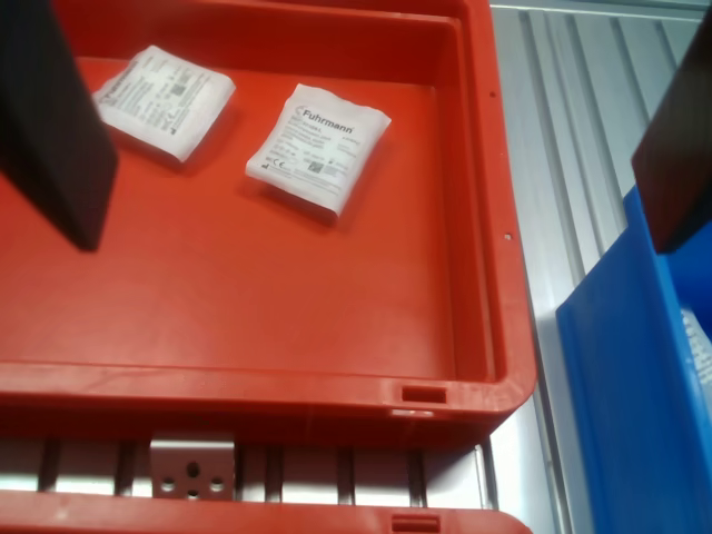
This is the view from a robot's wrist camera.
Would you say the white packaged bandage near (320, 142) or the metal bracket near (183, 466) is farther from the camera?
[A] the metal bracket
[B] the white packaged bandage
[B] the white packaged bandage
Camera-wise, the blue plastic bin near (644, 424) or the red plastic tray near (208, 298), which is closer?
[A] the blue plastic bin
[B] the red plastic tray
[A] the blue plastic bin
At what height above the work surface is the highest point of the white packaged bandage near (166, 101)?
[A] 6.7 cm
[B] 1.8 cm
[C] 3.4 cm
[C] 3.4 cm
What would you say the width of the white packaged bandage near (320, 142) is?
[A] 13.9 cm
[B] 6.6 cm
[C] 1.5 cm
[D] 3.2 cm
[B] 6.6 cm
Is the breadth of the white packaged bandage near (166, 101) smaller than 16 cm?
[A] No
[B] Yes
[B] Yes
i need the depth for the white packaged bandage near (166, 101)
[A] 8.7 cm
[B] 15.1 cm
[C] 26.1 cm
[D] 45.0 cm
[D] 45.0 cm
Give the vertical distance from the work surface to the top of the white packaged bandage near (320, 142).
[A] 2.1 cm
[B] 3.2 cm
[B] 3.2 cm
